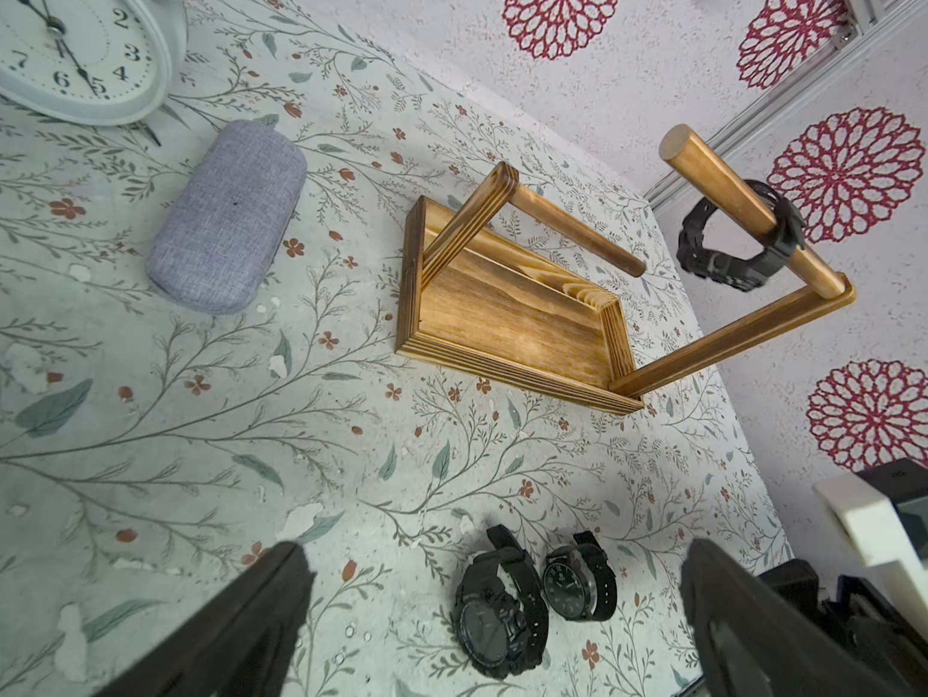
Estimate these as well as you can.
<question>Which way in the onboard image, up or down, gets the tool pointing at the round bar at (685, 151)? Reply in plain English.</question>
<answer>Shift up, then it points at the round bar at (685, 151).</answer>
<question>How far should the end effector advance along its axis to be level with the watch at (497, 623)? No need to be exact. Reply in plain English.</question>
<answer>93 mm along the approach axis.</answer>
<question>Robot, how far up or down in your own frame do you need to shift to line up with the white alarm clock? No need to be exact. Reply in plain English.</question>
<answer>Estimate: 123 mm up.</answer>
<question>up/down in my cam frame to face the watch at (497, 623)
Reply in plain English.</question>
<answer>Down in the wrist-cam view.</answer>
<question>If the gripper were to line up with the white alarm clock, would it shift left or right? Reply in plain English.</question>
<answer>Left.</answer>
<question>How much lateral travel brings the tool tip in line with the round bar at (685, 151)? No need to be exact. Reply in plain English.</question>
<answer>97 mm right, approximately.</answer>
<question>The watch at (497, 623), left or right of the fingertips, and how much? No need to be exact. Reply in plain English.</question>
<answer>Around 4 mm left.</answer>
